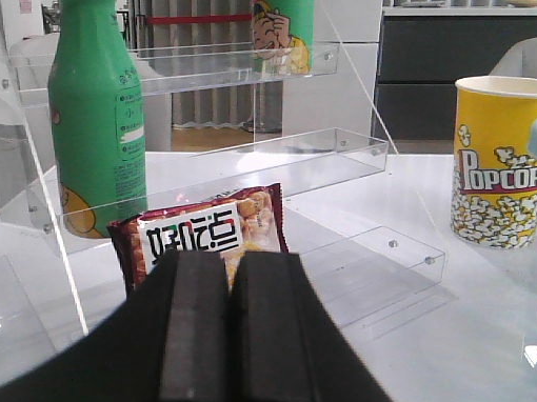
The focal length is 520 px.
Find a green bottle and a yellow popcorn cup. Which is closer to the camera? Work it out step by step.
Green bottle: at (95, 83), depth ≈ 34.9 cm
Yellow popcorn cup: at (501, 183), depth ≈ 54.8 cm
Comparison: 34.9 < 54.8
Closer: green bottle
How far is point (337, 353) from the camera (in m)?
0.081
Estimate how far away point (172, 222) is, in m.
0.360
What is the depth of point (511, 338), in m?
0.430
